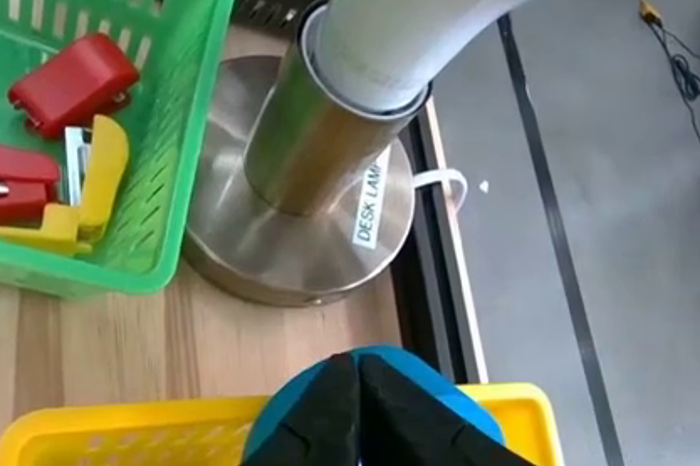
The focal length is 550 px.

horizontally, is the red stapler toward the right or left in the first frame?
Left

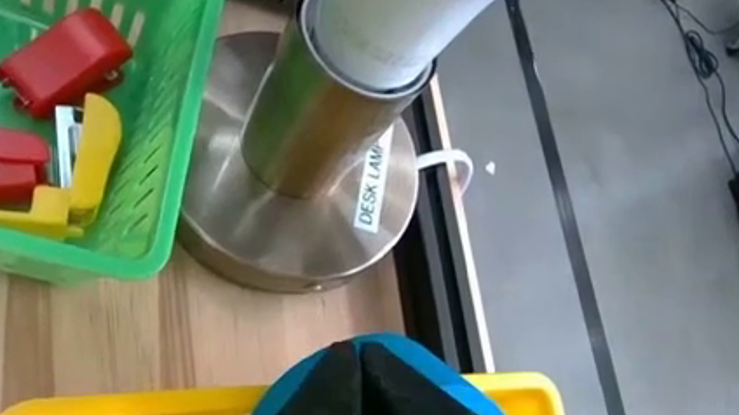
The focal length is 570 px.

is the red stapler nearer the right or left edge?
Left

